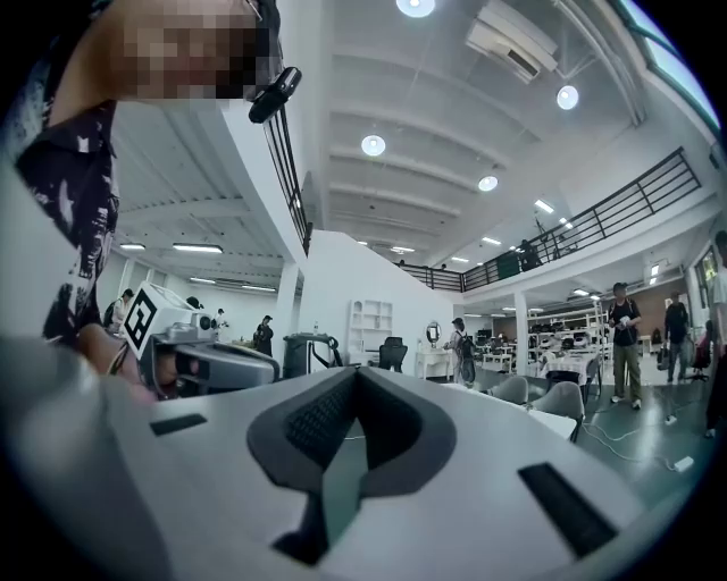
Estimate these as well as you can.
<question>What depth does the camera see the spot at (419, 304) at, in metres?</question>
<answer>4.563 m</answer>
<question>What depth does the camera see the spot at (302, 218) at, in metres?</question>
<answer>3.916 m</answer>
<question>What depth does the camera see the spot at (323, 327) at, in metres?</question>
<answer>3.915 m</answer>
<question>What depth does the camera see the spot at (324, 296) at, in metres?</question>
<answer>4.092 m</answer>
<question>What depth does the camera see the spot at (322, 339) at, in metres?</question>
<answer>2.762 m</answer>
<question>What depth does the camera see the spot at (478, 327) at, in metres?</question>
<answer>6.056 m</answer>
